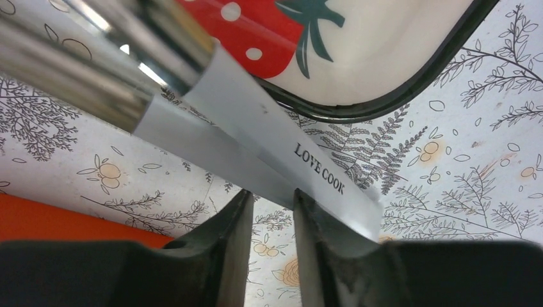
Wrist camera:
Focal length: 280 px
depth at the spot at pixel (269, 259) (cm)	19.9
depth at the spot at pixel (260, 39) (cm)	11.2
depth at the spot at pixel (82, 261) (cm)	3.3
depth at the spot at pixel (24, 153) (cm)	13.3
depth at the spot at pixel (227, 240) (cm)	7.6
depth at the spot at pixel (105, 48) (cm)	11.2
